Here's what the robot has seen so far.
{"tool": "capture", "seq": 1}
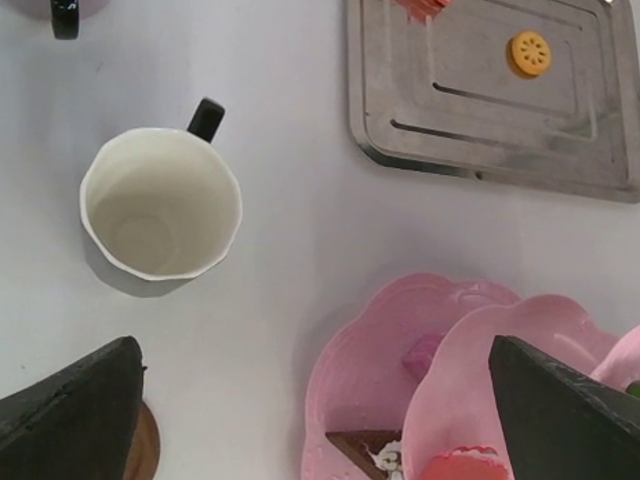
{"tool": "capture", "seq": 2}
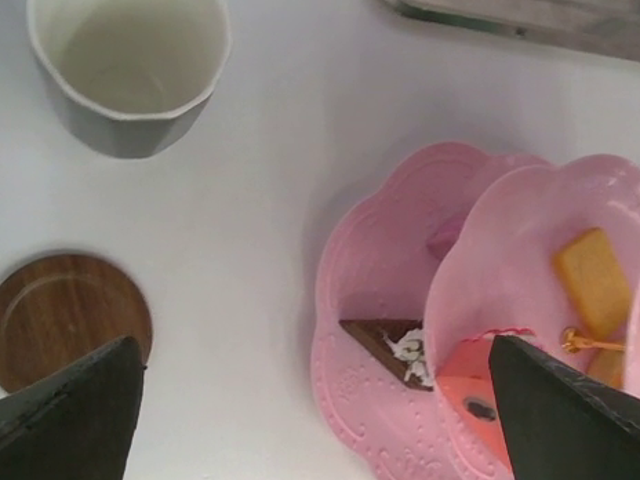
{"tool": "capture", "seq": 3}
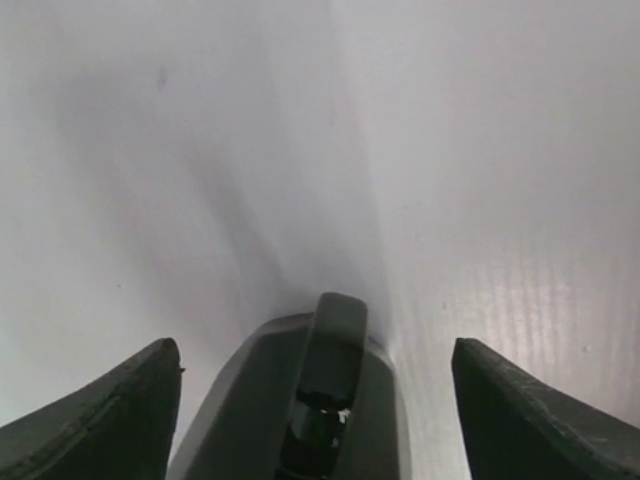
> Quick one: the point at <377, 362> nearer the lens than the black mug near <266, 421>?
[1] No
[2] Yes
1
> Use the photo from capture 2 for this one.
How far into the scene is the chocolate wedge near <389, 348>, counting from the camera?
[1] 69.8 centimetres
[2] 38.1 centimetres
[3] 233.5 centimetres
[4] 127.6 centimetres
2
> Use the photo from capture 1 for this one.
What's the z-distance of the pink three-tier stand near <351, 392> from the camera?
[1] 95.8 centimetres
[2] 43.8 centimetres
2
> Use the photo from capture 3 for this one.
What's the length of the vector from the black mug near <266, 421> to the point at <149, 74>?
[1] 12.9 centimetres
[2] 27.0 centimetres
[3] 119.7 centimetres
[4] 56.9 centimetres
1
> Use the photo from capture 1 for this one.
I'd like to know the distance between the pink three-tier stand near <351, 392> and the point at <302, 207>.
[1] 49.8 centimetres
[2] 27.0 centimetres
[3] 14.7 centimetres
3
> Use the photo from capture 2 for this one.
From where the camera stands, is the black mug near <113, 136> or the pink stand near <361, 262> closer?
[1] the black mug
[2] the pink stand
1
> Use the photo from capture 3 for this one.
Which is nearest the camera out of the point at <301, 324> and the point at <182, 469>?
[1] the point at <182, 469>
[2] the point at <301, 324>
1
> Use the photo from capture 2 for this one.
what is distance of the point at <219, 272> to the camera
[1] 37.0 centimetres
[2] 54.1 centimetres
1
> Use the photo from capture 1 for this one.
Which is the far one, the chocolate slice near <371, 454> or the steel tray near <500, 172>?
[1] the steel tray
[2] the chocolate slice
1
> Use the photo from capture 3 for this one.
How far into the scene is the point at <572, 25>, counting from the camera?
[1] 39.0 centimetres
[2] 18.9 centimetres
2
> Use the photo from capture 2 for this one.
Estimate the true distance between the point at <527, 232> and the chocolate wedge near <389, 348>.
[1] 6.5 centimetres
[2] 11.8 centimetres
2
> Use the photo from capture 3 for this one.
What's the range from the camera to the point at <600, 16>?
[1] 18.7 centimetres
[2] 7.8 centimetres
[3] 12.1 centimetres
1
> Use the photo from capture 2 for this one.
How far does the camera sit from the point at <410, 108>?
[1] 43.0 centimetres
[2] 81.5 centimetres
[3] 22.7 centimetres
1
